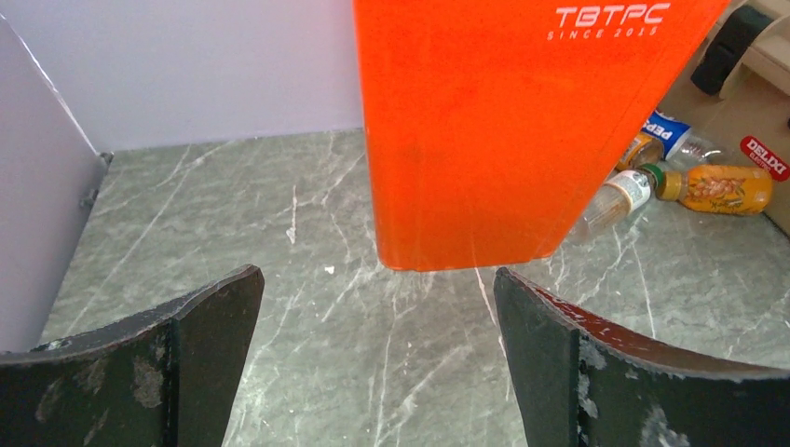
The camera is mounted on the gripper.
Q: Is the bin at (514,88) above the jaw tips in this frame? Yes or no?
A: Yes
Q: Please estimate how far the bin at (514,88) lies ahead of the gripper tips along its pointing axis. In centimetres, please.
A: 18.1
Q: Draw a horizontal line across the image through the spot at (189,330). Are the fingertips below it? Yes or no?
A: No
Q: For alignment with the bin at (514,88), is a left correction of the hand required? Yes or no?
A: No
